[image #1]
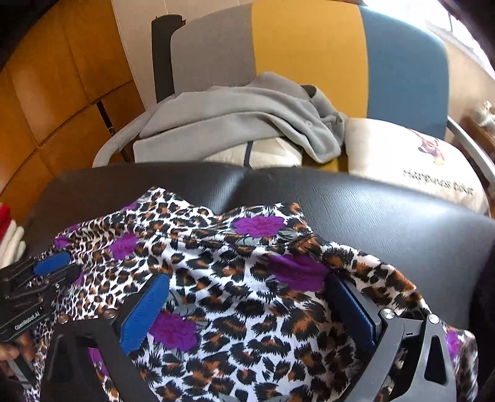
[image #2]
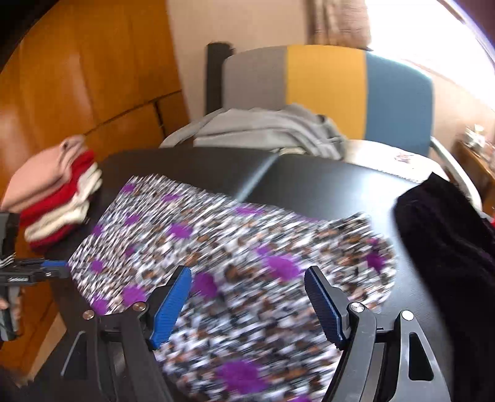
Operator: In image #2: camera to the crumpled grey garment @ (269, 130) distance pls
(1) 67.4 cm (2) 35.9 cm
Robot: 1
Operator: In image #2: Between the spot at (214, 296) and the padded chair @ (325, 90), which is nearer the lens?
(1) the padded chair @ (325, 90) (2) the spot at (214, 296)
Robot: 2
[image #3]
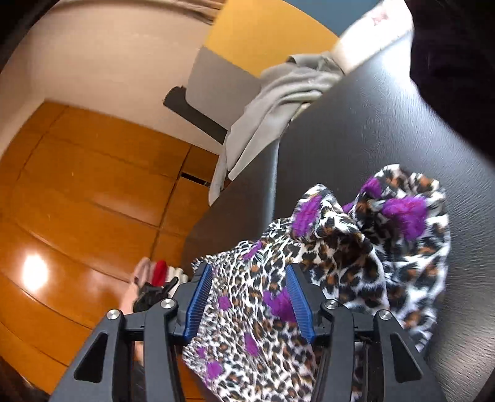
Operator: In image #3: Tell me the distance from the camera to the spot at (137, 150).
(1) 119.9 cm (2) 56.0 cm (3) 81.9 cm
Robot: 1
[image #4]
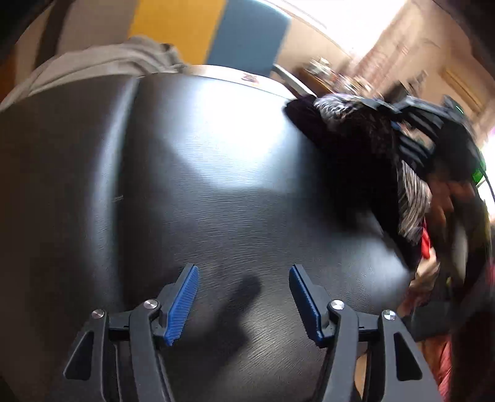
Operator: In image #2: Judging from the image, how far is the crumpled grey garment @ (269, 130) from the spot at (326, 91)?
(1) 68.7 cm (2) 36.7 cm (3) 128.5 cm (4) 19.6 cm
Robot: 2
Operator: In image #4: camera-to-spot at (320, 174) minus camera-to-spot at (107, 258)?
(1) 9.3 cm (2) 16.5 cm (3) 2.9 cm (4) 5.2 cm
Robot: 2
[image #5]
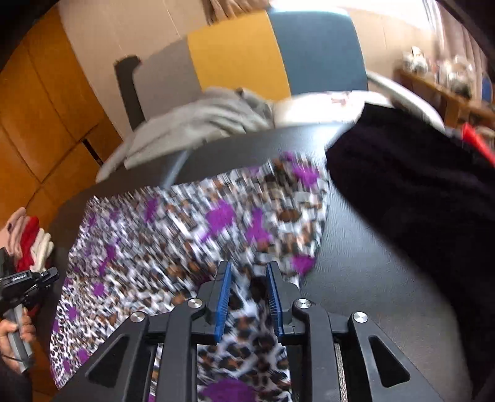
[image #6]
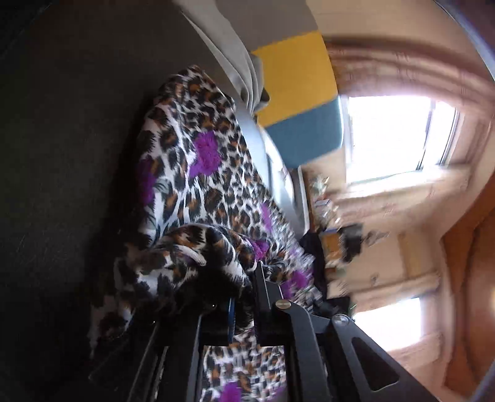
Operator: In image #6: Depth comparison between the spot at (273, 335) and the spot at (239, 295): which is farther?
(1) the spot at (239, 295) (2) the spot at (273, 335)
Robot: 1
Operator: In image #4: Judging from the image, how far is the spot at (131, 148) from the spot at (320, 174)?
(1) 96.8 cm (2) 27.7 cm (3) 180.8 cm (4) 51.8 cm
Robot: 2
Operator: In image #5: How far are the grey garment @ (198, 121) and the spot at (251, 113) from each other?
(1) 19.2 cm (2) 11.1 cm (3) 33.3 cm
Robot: 1
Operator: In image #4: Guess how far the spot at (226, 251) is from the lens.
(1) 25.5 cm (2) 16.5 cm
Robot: 2
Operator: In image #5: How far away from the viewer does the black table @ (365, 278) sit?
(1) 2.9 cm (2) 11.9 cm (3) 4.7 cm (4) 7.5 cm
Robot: 2
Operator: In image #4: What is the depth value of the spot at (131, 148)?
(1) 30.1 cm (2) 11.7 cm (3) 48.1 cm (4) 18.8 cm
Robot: 4
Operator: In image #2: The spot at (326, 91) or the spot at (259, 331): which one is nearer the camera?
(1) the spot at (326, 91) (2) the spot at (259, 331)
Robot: 2
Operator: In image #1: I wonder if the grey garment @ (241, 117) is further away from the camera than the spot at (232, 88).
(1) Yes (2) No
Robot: 2
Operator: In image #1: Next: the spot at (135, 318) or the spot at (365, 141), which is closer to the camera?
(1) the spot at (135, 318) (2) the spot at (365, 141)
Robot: 1
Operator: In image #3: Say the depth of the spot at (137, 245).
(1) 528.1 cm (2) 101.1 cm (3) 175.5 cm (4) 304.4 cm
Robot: 2
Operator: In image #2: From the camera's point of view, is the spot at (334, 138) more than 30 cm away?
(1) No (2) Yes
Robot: 2
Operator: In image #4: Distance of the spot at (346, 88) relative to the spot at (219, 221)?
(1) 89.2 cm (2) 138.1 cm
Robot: 2
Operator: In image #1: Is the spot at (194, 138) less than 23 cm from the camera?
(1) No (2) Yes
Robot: 1
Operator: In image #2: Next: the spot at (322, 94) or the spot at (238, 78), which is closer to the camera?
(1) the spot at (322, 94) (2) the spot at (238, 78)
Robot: 1
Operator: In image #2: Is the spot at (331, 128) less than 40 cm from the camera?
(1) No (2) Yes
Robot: 1
